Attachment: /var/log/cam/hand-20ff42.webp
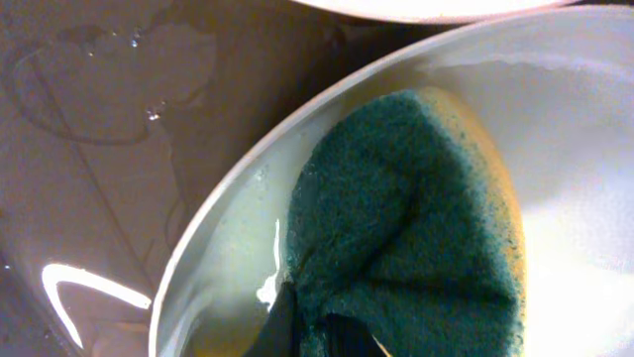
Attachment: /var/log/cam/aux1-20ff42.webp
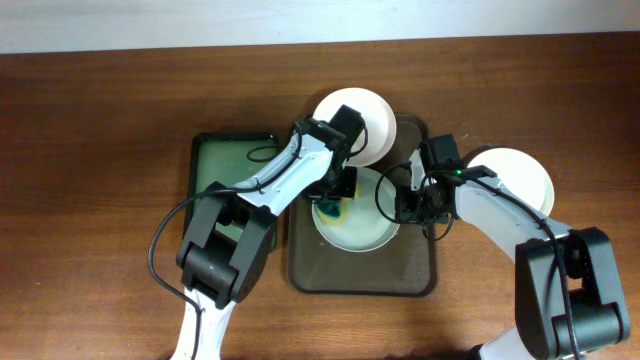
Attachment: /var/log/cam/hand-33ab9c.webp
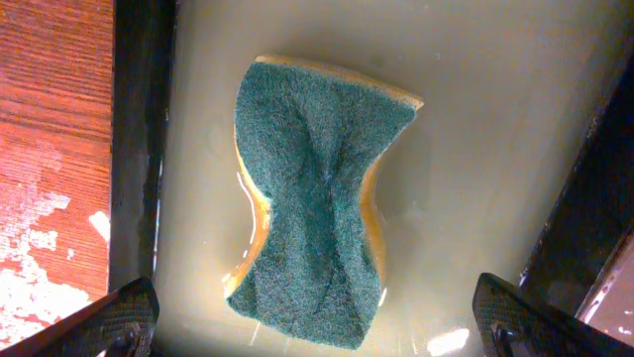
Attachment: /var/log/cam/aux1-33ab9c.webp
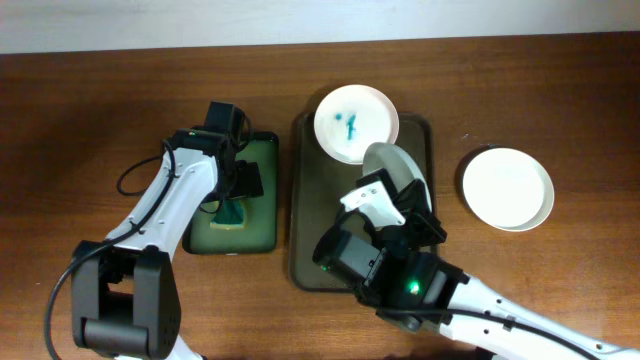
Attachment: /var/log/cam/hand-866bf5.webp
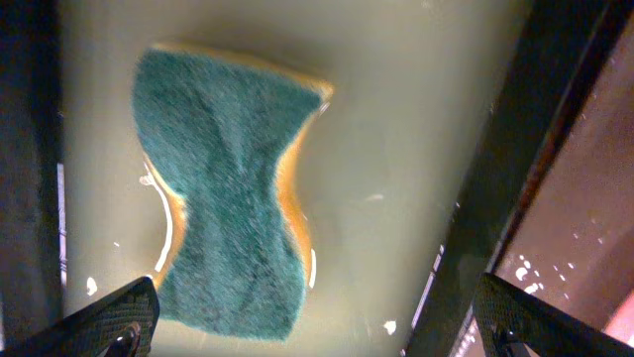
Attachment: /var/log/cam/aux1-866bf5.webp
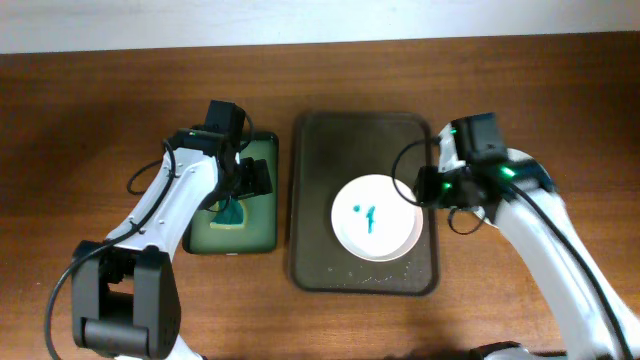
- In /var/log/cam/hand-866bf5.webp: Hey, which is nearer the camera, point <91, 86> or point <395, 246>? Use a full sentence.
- Between point <91, 86> and point <395, 246>, the lens is nearest to point <91, 86>.
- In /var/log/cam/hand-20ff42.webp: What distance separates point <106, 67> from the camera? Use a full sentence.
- The distance between the lens and point <106, 67> is 3 inches.
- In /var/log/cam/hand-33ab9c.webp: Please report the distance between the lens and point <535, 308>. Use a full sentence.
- Point <535, 308> lies at roughly 3 inches from the camera.
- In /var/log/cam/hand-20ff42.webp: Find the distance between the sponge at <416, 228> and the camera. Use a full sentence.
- Along the camera's viewing axis, the sponge at <416, 228> is 4 inches out.
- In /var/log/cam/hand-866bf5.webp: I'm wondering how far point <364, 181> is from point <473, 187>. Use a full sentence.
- The estimated distance from point <364, 181> to point <473, 187> is 2 inches.
